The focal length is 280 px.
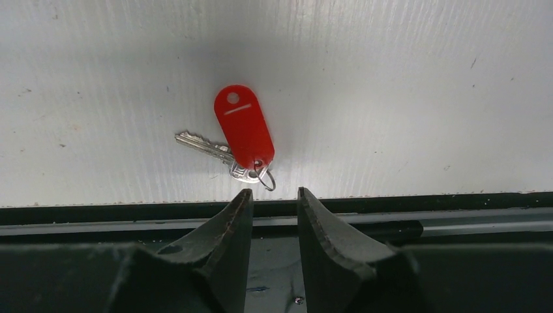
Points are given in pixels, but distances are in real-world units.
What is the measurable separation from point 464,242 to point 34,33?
0.998 ft

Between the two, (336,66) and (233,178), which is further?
(233,178)

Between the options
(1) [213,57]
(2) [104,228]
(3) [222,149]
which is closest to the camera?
(1) [213,57]

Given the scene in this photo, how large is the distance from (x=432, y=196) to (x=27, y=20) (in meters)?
0.247

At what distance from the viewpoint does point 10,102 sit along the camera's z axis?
5.05 inches

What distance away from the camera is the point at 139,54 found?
4.87 inches

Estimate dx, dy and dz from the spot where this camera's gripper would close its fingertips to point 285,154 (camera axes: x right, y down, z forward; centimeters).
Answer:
(0.6, -2.1, 1.3)

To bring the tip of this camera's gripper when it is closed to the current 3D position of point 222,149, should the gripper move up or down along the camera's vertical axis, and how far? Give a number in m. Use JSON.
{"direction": "up", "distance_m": 0.023}

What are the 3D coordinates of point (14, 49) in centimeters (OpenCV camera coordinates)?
(-11.0, -4.6, 11.7)

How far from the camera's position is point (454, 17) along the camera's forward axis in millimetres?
131

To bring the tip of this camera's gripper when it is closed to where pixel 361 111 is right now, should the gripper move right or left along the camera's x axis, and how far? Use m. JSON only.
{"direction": "right", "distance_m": 0.047}

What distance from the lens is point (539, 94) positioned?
0.527 ft

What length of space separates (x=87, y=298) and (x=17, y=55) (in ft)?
0.456

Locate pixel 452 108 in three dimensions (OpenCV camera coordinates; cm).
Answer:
(9.9, -2.9, 15.8)

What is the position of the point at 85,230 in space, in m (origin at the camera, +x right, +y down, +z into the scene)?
(-0.126, 0.047, 0.184)

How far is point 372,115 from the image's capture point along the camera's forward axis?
0.155m

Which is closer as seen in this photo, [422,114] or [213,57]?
[213,57]

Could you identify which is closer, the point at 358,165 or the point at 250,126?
the point at 250,126

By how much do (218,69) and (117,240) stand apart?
14.2cm

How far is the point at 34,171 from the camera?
0.149m

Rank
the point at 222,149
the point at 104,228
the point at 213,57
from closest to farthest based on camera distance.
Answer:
the point at 213,57
the point at 222,149
the point at 104,228

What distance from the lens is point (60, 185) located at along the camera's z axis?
0.512 feet

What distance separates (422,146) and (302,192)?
8.8cm

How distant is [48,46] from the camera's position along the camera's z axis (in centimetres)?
11.8

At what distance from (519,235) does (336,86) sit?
226 millimetres

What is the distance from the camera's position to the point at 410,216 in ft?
0.711

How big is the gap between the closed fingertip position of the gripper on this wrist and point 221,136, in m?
0.041
